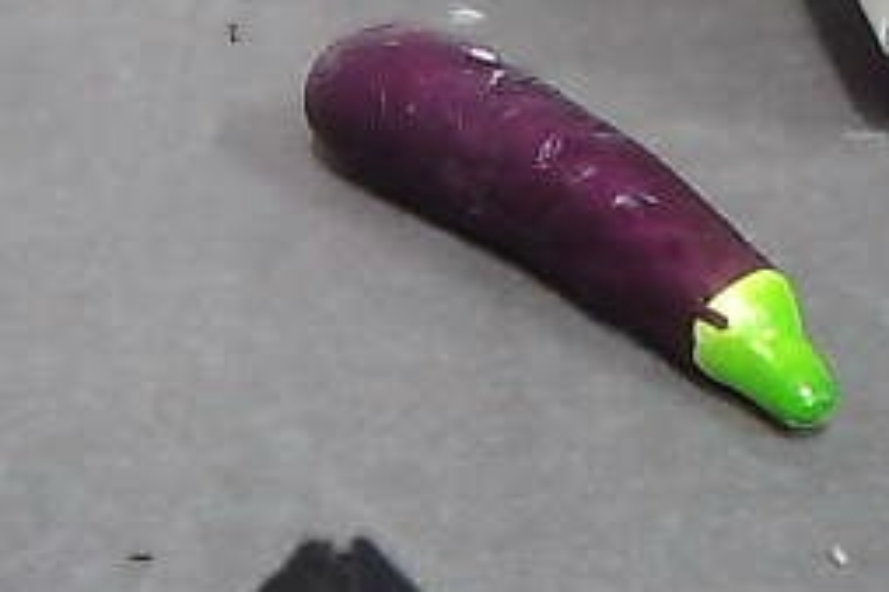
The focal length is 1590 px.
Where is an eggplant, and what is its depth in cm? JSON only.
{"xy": [421, 113], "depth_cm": 39.0}
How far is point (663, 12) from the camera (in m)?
0.51
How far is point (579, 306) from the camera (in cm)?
37.1
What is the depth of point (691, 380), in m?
0.35
